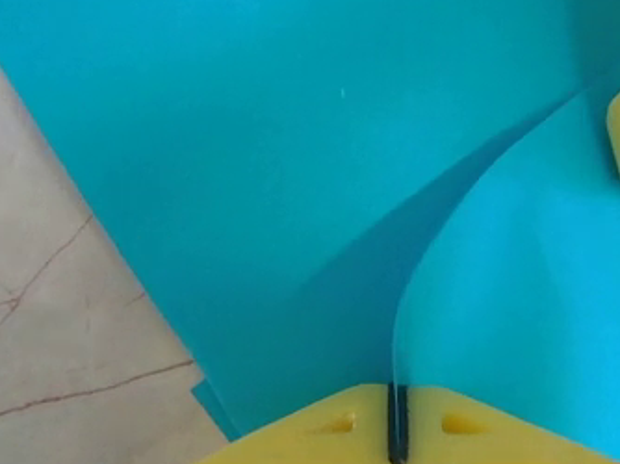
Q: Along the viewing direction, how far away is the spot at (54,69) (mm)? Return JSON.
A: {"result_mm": 84}
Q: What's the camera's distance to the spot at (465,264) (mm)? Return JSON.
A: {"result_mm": 95}
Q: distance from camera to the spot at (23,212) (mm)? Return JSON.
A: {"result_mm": 87}
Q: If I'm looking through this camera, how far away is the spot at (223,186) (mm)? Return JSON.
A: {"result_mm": 89}
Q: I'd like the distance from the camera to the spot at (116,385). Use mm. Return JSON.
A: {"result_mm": 92}
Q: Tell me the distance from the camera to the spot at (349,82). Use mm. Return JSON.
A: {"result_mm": 90}
